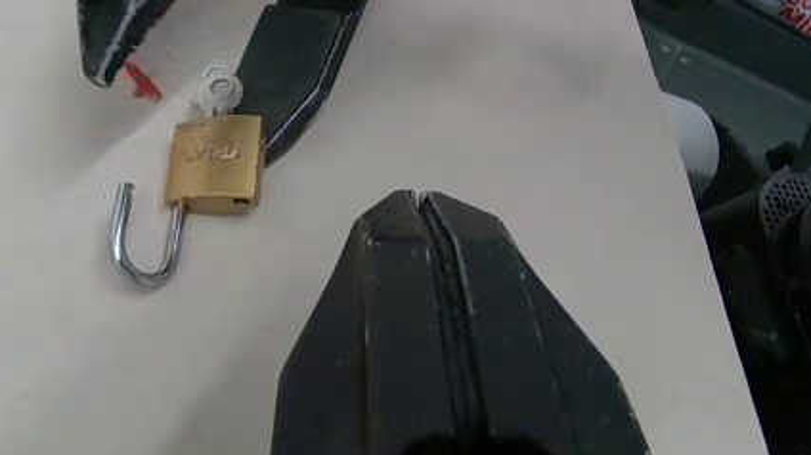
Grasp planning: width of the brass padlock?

About 0.023 m across.

